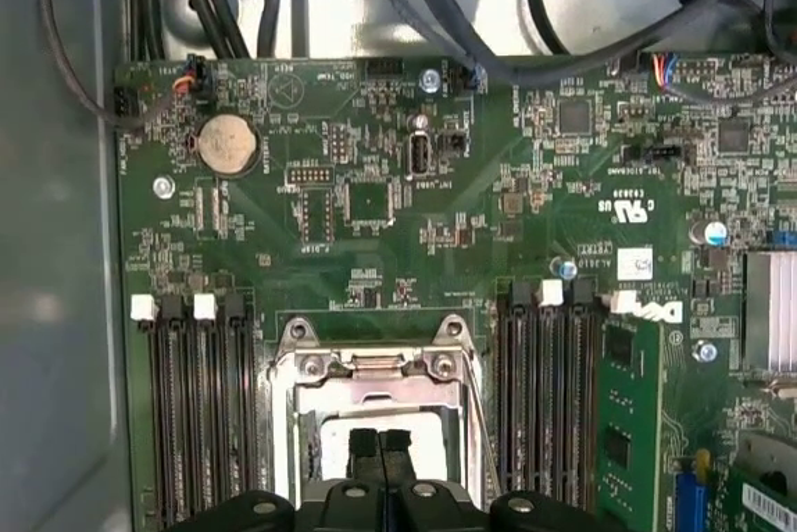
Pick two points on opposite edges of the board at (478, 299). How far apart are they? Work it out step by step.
True size ≈ 22.5 cm
Edges: (123, 295), (744, 303)
Apparent size = √((744 − 123)² + (303 − 295)²) = 621 px
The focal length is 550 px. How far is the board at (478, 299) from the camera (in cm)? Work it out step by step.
Distance = focal length × true size / apparent size = 550 × 22.5 / 621 = 19.9 cm
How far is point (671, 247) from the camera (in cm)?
19.8
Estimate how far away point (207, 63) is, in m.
0.19
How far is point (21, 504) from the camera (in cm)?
13.7
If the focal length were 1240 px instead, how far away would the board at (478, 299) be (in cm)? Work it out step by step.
Distance = focal length × true size / apparent size = 1240 × 22.5 / 621 = 44.9 cm
